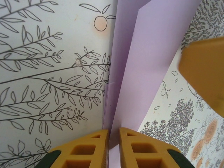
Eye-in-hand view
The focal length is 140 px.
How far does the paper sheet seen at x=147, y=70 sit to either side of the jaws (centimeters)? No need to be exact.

2 to the right

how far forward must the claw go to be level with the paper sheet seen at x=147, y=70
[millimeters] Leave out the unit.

21

